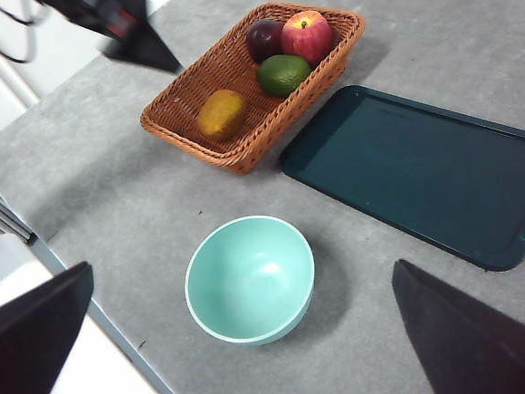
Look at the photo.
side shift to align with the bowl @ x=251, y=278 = 0.8 cm to the right.
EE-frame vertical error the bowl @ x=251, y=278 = 17.4 cm down.
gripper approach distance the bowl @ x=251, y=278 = 24.2 cm.
